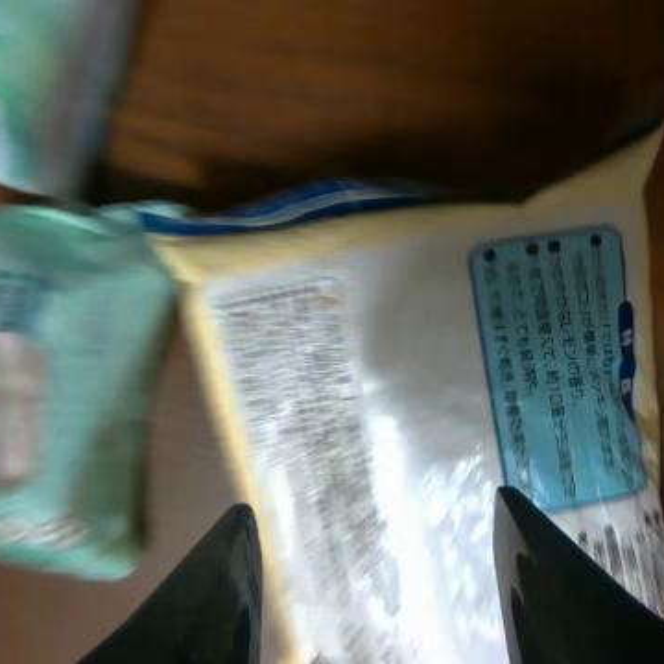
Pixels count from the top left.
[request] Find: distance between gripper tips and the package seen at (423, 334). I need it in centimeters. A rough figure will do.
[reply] 5 cm
